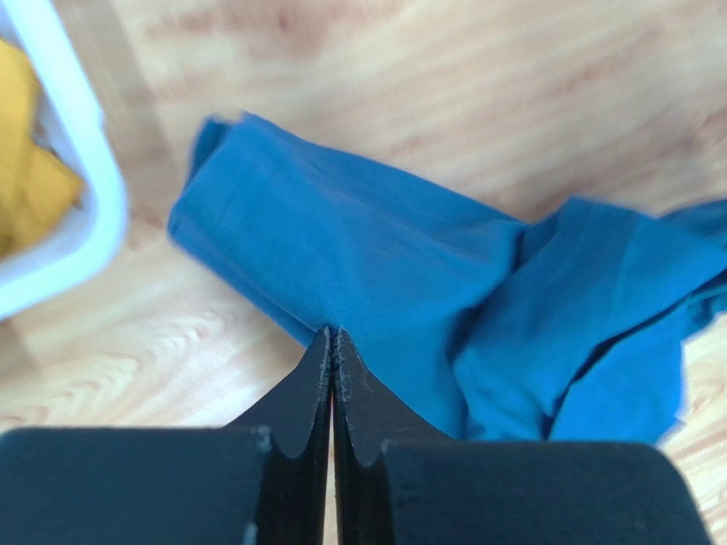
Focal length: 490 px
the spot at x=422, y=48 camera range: 0.349 meters
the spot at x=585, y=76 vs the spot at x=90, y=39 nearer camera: the spot at x=90, y=39
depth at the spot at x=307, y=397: 0.091 meters
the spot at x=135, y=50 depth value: 0.309 meters
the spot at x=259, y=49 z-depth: 0.326 meters
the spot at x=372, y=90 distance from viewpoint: 0.344 meters
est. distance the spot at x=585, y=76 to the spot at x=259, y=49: 0.241 meters
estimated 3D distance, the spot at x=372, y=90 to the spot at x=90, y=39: 0.187 meters
